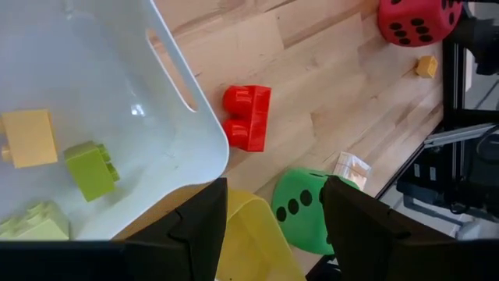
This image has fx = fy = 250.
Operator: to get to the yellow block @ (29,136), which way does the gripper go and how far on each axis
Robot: Left: 13.9 centimetres, up: 0.9 centimetres, forward: 4.0 centimetres
